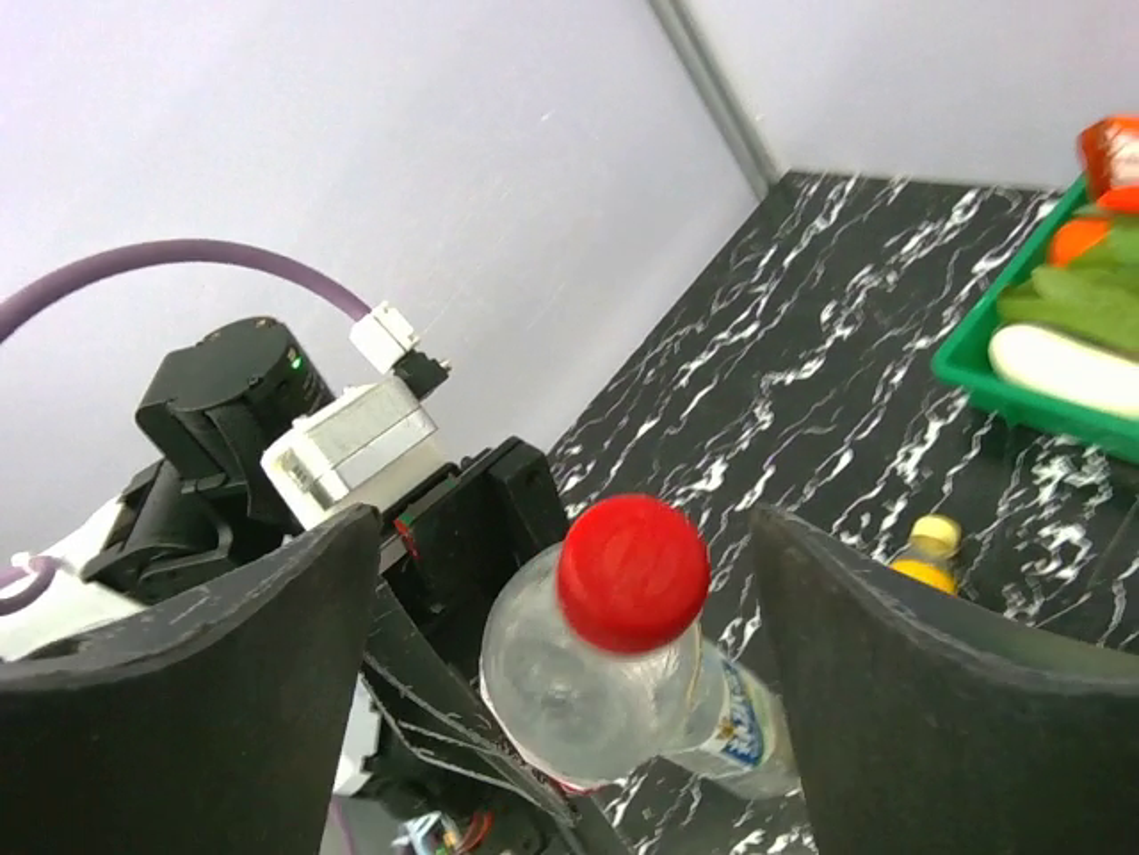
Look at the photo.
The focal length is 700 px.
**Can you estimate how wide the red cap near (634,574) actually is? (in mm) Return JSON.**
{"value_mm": 30}

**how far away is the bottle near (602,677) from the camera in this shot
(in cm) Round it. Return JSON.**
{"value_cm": 18}

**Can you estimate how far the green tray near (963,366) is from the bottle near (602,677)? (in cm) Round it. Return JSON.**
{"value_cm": 50}

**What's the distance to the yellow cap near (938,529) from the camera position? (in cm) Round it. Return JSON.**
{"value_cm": 51}

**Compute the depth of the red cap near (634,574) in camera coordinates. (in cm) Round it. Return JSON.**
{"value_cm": 14}

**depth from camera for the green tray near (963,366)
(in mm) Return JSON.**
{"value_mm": 559}

